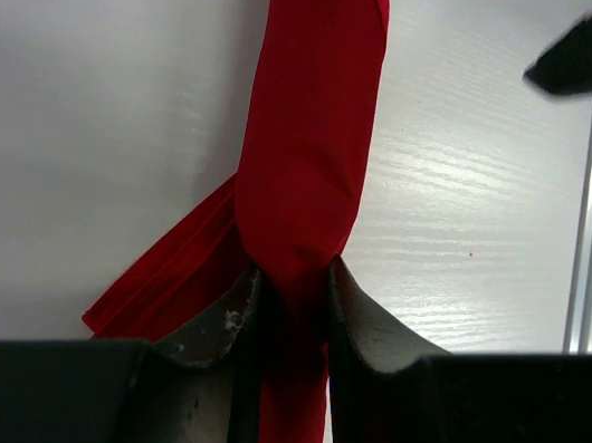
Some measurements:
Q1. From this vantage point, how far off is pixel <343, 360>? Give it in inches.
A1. approx. 3.0 inches

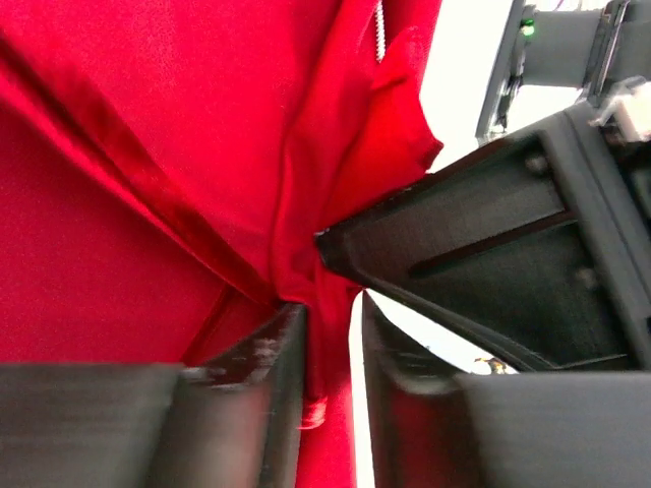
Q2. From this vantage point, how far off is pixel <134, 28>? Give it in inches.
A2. approx. 3.6 inches

